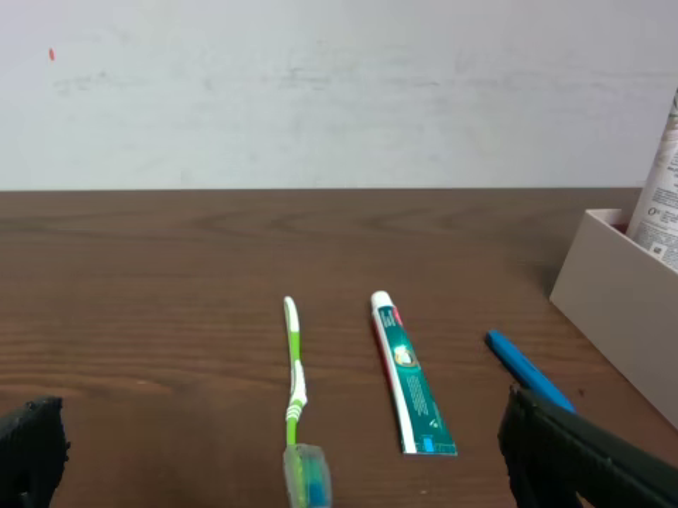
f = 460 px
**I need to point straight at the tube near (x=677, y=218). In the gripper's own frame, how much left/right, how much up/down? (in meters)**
The gripper should go 0.285 meters to the right and 0.045 meters down.

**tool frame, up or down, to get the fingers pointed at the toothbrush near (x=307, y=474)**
The gripper should go down.

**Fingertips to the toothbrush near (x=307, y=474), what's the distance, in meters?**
That's about 0.180 meters.

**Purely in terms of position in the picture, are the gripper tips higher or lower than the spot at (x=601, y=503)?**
The gripper tips are higher in the picture.

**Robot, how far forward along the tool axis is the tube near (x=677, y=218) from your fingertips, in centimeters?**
22.9 centimeters ahead.

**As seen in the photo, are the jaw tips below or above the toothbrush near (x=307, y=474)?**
The jaw tips appear above the toothbrush near (x=307, y=474) in the photo.

